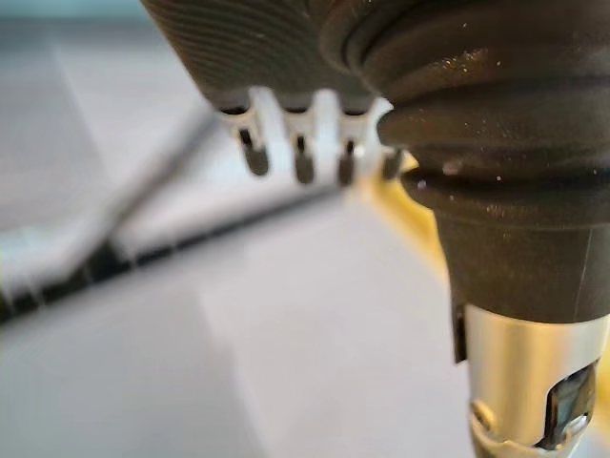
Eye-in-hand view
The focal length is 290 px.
When you look at this picture and think about how far things are from the camera, which would you say is nearer, the spot at pixel <578, 100> or the spot at pixel <381, 128>?
Answer: spot at pixel <578, 100>
Let me know the depth of the spot at pixel <240, 82>. (in inches)
Answer: 3.4
Kindly provide the distance between the spot at pixel <548, 277> and the spot at pixel <381, 128>. (in inches)
Answer: 1.7
What depth does the camera see the spot at pixel <306, 77> at (inches)?
Answer: 3.4
How far off is the spot at pixel <361, 115> from whoever took this picture (inches)?
Answer: 5.6
In this image, which is closer: the spot at pixel <249, 52> or the spot at pixel <548, 277>?
Answer: spot at pixel <548, 277>
Q: distance between the spot at pixel <240, 82> and the spot at pixel <578, 100> (inches)?
Answer: 3.2
